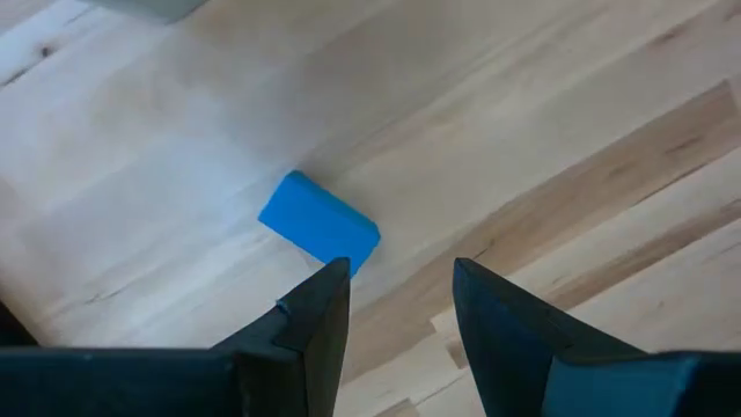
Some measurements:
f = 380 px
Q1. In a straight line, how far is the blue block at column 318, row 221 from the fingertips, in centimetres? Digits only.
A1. 9.3

